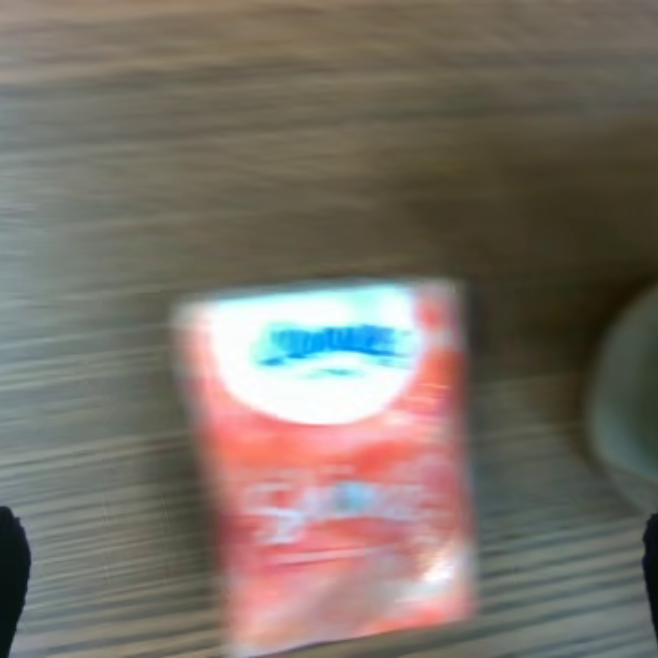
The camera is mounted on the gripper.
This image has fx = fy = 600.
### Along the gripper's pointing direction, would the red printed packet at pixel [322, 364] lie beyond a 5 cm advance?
Nope

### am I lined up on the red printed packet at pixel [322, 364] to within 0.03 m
Yep

